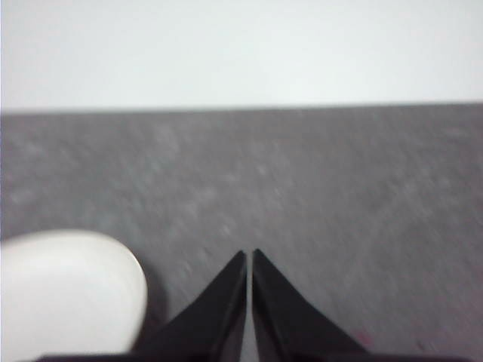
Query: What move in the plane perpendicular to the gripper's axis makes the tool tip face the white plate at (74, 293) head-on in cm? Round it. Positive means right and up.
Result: (-15, -13)
